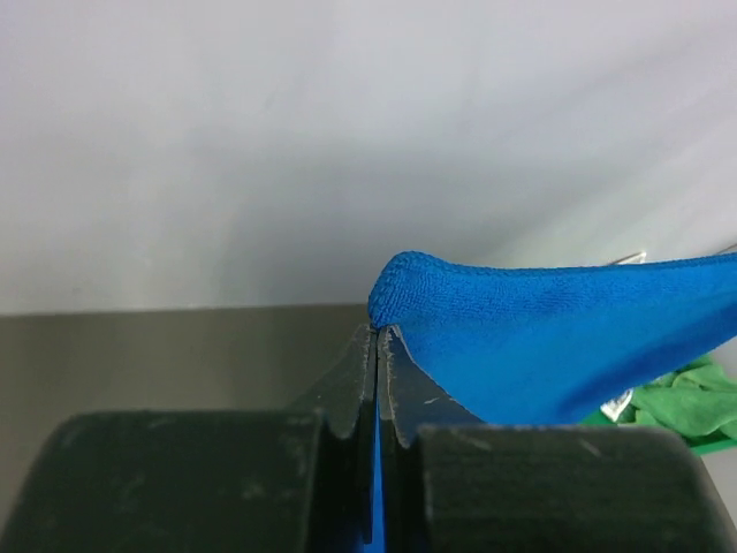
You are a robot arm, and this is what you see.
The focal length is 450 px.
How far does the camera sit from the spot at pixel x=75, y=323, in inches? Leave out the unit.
14.3
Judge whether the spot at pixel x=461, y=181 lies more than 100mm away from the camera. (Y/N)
Y
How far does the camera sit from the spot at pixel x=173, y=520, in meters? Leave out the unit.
0.030
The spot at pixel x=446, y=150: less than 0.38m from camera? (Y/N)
Y
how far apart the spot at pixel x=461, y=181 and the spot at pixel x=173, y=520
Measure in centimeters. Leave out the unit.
32.7
